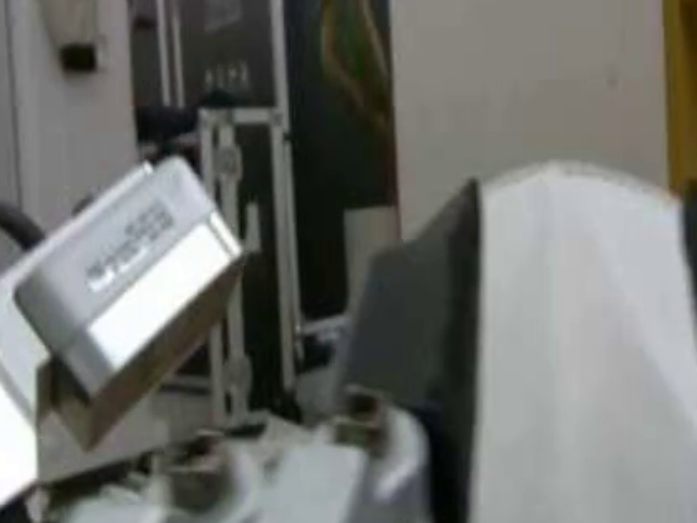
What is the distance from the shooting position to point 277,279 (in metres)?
2.53

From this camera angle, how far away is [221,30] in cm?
309.7

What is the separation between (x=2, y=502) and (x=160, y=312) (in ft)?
0.15

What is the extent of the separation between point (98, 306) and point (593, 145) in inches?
66.57

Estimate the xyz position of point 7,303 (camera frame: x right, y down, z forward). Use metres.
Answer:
(-0.070, 0.007, 0.192)

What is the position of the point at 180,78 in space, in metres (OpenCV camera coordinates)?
(-0.613, -0.524, 3.301)

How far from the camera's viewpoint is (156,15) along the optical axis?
3.44 m

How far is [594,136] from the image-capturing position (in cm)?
176.6

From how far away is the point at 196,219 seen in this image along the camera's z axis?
0.678ft

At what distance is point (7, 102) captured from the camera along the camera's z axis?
1994 mm

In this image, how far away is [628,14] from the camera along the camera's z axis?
1.68m

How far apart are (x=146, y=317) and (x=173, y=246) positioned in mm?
15

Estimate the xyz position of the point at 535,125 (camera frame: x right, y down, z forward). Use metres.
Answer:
(0.450, -0.246, 1.904)

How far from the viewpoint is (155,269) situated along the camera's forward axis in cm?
20.0

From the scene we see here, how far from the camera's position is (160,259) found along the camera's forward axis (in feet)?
0.66
